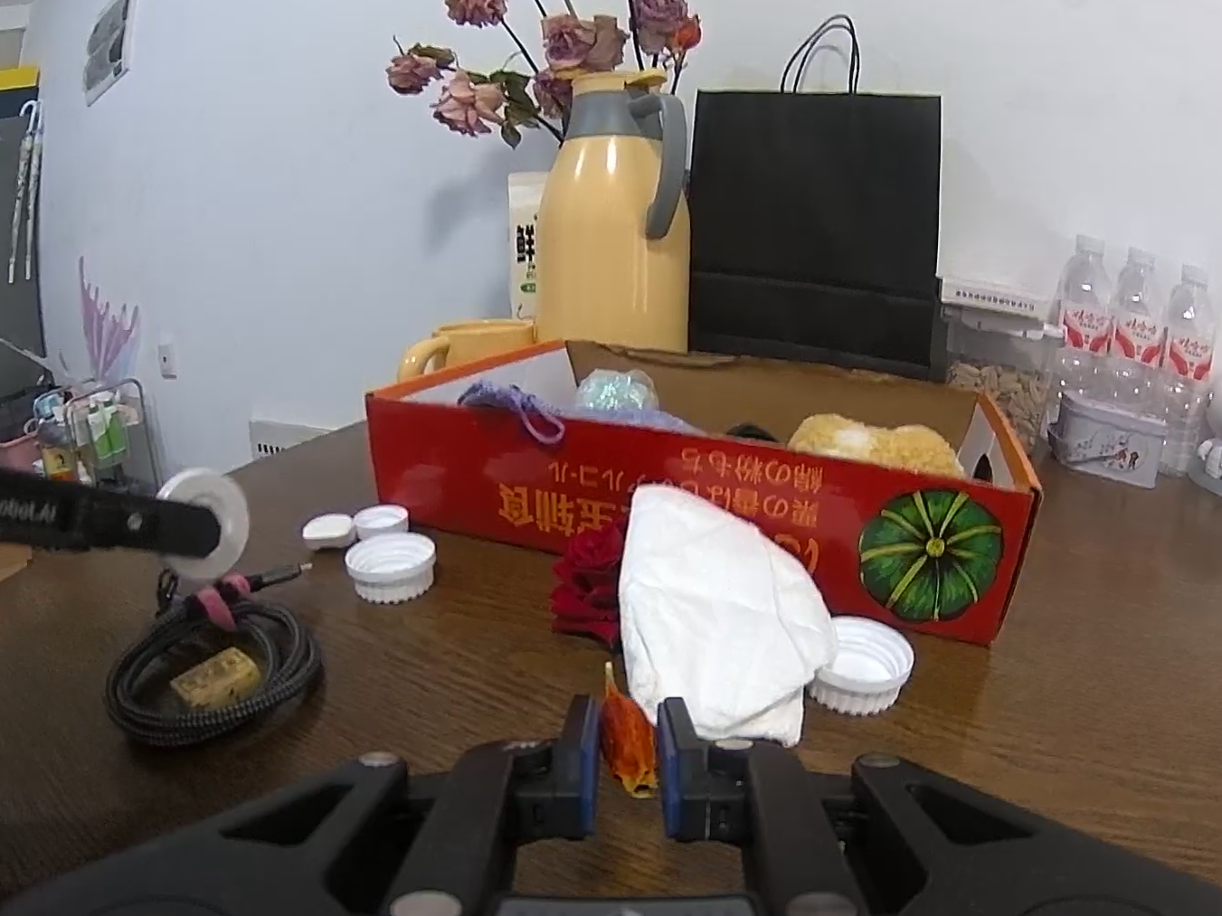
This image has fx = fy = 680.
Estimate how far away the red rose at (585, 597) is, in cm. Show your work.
Actual size ~ 4.2 cm
Endpoints: (583, 637), (589, 530)
Size in the image = sqrt((589 - 583)**2 + (637 - 530)**2) = 107 px
Distance = focal length * actual size / size in the image = 680 * 4.2 / 107 = 26.7 cm
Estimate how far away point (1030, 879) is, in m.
0.055
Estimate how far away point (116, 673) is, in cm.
19.6
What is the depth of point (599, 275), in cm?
53.0
